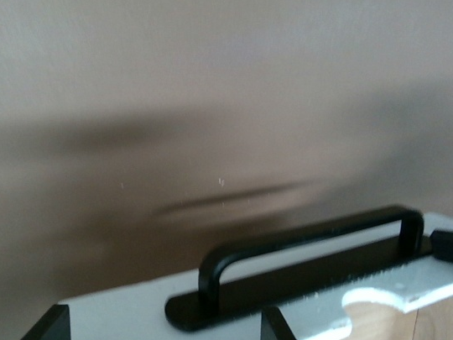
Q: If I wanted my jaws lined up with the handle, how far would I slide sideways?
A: 34 millimeters right.
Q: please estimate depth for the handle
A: 190 millimeters.
